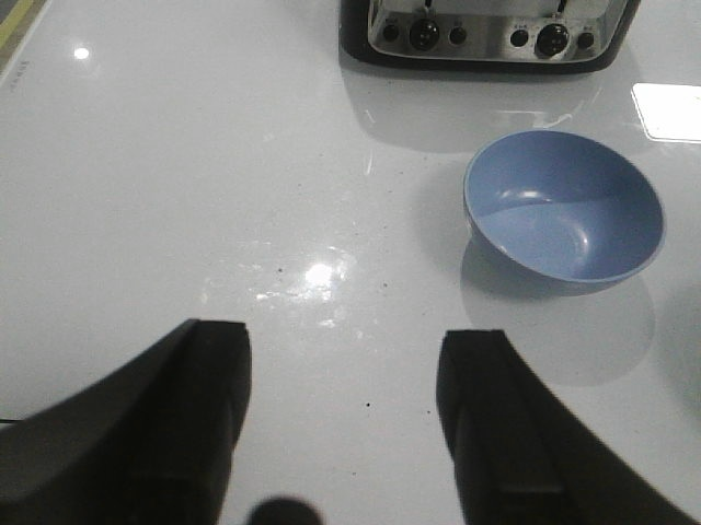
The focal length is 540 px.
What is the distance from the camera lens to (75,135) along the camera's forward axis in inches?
18.28

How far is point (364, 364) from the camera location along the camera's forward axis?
1.160ft

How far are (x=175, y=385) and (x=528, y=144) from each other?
0.372 m

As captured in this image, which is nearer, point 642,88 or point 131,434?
point 131,434

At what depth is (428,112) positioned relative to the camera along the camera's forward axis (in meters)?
0.496

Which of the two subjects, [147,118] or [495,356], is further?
[147,118]

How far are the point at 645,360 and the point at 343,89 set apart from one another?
13.25 inches

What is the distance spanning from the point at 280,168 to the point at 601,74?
332 mm

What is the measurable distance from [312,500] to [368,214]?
0.208m

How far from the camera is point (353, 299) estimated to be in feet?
1.250

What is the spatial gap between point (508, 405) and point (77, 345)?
34.0 centimetres

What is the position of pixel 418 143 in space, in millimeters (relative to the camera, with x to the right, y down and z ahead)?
(59, -83, 472)

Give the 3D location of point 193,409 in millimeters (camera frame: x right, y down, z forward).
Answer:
(-25, 28, 87)

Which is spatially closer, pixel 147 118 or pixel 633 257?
pixel 633 257

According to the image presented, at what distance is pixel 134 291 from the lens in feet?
1.245

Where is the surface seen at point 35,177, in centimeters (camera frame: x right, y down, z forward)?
(-25.4, -4.9, 43.6)

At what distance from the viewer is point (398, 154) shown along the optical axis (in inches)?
18.28

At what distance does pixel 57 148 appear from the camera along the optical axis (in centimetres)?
45.5

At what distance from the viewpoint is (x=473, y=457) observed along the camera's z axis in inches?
3.33

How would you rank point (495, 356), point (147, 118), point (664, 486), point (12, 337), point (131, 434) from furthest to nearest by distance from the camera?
point (147, 118), point (12, 337), point (664, 486), point (495, 356), point (131, 434)

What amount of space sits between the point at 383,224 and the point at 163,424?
34.3 centimetres

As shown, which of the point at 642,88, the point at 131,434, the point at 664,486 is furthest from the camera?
the point at 642,88

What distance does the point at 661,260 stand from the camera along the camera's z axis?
1.345 ft
